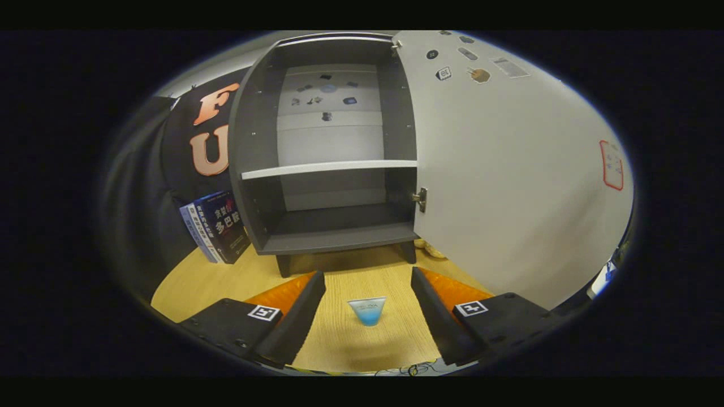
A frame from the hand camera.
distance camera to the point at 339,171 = 64.6 cm
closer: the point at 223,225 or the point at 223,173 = the point at 223,225
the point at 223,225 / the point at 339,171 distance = 44.4 cm
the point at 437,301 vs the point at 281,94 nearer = the point at 437,301
